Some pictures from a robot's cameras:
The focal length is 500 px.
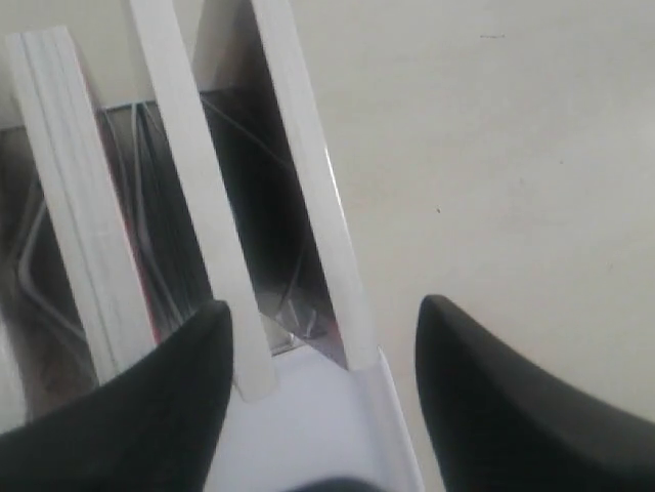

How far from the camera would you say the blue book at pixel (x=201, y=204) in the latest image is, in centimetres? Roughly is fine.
From where the picture was taken, the blue book at pixel (x=201, y=204) in the latest image is about 14 cm away.
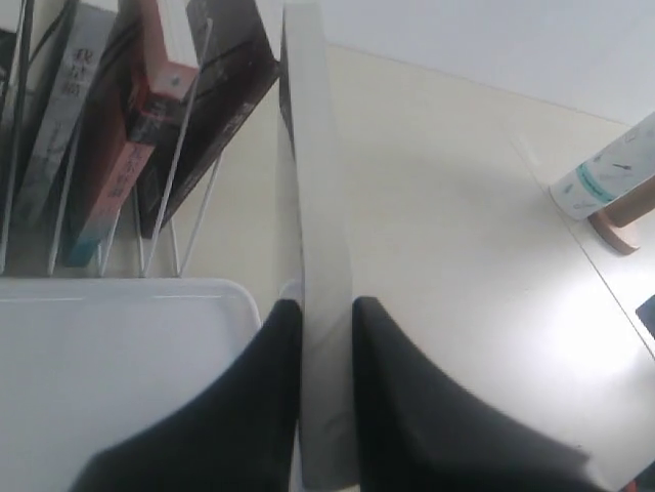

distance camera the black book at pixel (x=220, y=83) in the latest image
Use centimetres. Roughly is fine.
Seen from the camera, the black book at pixel (x=220, y=83) in the latest image lies at a depth of 35 cm.
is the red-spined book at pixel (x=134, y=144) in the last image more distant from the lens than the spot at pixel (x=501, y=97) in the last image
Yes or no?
No.
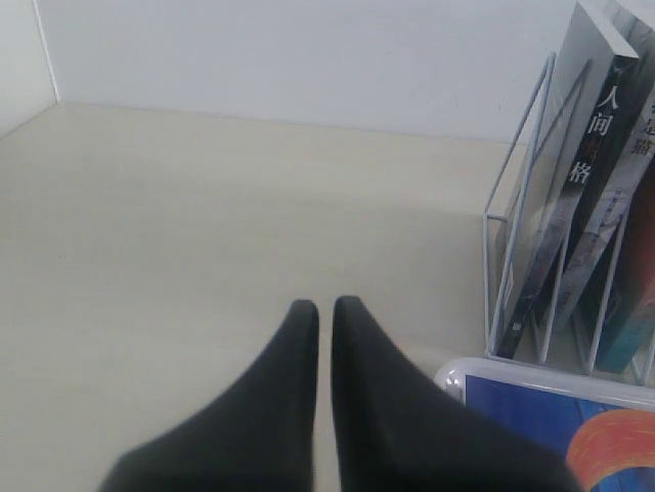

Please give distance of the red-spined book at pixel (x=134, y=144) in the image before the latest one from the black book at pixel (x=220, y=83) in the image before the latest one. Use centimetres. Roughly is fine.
Between the red-spined book at pixel (x=134, y=144) in the image before the latest one and the black book at pixel (x=220, y=83) in the image before the latest one, the distance is 9 cm.
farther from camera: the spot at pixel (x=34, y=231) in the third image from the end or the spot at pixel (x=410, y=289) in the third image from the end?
Of the spot at pixel (x=34, y=231) in the third image from the end and the spot at pixel (x=410, y=289) in the third image from the end, the one sitting further away is the spot at pixel (x=410, y=289) in the third image from the end.
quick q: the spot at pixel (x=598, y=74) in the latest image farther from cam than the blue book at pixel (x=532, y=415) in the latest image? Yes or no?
No.
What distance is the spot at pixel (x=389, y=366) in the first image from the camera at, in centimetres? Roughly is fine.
Seen from the camera, the spot at pixel (x=389, y=366) in the first image lies at a depth of 37 cm.
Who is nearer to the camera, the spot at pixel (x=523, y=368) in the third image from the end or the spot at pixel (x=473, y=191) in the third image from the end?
Comparing the spot at pixel (x=523, y=368) in the third image from the end with the spot at pixel (x=473, y=191) in the third image from the end, the nearer to the camera is the spot at pixel (x=523, y=368) in the third image from the end.
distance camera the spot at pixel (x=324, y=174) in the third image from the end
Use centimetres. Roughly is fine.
Measured from the camera, the spot at pixel (x=324, y=174) in the third image from the end is 15 cm away.
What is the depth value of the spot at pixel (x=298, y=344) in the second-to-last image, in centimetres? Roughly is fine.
The spot at pixel (x=298, y=344) in the second-to-last image has a depth from the camera of 10 cm.
